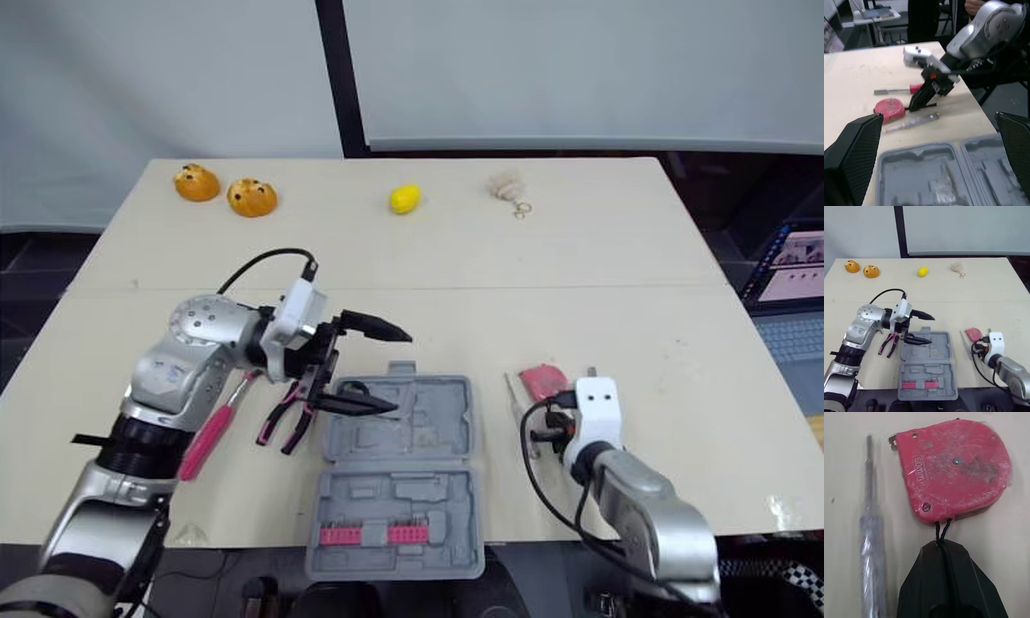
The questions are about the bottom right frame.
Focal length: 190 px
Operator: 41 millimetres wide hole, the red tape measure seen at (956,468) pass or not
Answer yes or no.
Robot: no
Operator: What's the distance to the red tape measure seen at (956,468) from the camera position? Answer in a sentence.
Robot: The camera sees the red tape measure seen at (956,468) at a depth of 103 millimetres.
